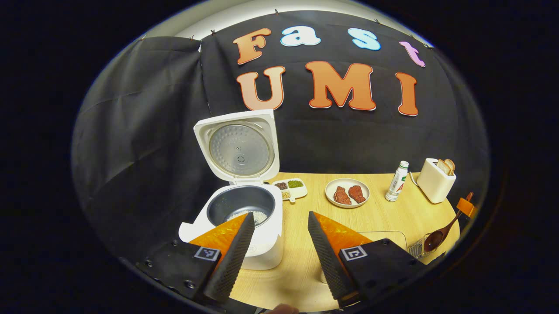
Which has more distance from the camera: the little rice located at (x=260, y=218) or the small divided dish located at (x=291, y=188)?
The small divided dish.
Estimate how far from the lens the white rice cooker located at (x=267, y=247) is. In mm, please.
About 198 millimetres.
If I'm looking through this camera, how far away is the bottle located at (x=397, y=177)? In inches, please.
About 15 inches.
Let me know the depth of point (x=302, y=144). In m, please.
About 0.75 metres.
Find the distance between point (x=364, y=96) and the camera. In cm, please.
About 52 centimetres.
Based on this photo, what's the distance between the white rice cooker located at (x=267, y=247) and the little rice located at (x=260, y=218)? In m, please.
About 0.24 metres.
